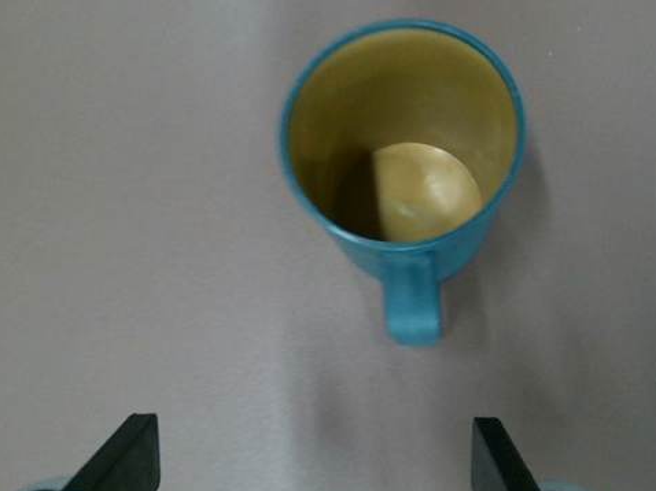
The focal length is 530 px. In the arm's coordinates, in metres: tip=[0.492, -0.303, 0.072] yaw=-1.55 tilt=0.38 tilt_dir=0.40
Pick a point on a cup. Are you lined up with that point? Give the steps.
Cup: pixel (404, 177)
Going straight down, the gripper lands at: (354, 407)
Gap right in the picture ≈ 0.027 m
Gap up in the picture ≈ 0.106 m
Picture right, in the arm's axes = (cos(yaw), sin(yaw)) = (cos(-1.55), sin(-1.55)) = (0.021, -1.000)
Picture up, in the arm's axes = (-sin(yaw), cos(yaw)) = (1.000, 0.021)
Move = gap right × picture right + gap up × picture up = 0.027 × (0.021, -1.000) + 0.106 × (1.000, 0.021) = (0.107, -0.025) m
Goal = tip + move = (0.492, -0.303) + (0.107, -0.025) = (0.599, -0.328) m
Length of the move = √(0.107² + (-0.025)²) = 0.110 m
Lined up (within 0.02 m)? 0.110 ≥ 0.02, so no
